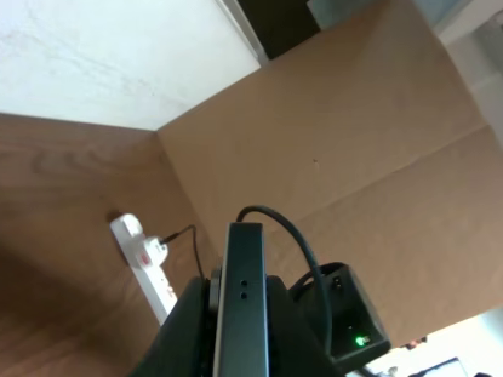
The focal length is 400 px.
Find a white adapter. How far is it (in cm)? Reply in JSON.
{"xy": [144, 251], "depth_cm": 66.8}
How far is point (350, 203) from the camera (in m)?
1.010
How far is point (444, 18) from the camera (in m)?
2.589
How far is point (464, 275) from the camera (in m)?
0.947
